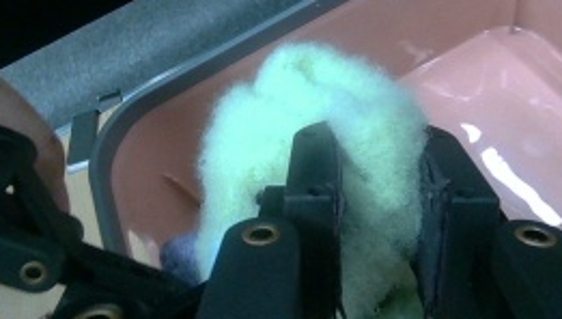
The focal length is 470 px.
What distance separates pixel column 186, row 70 from the camera, in meters?
Approximately 0.24 m.
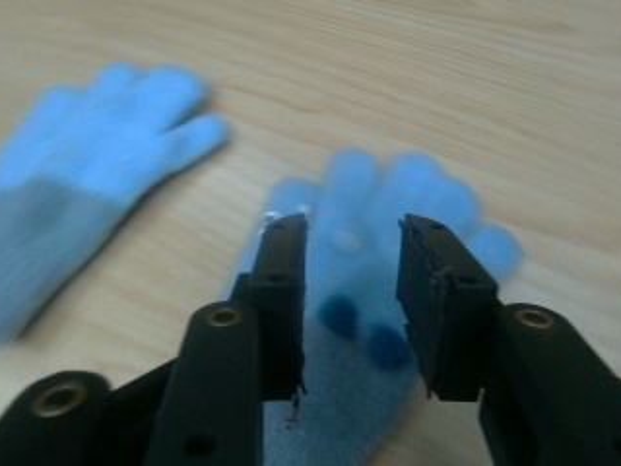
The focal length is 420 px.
What distance separates pixel column 249, row 181 from the camera, in meters?
Approximately 0.17 m.
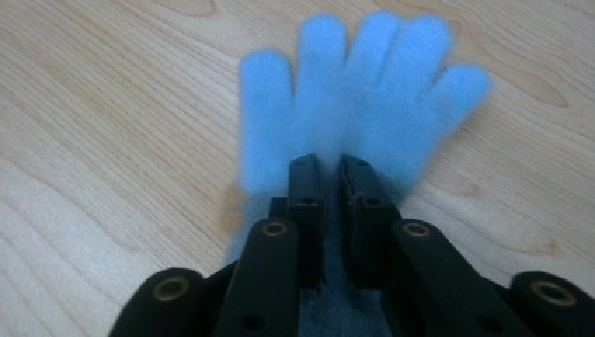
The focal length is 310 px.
What distance separates pixel column 289, row 223 from the camera, in meters?
Approximately 0.07 m.
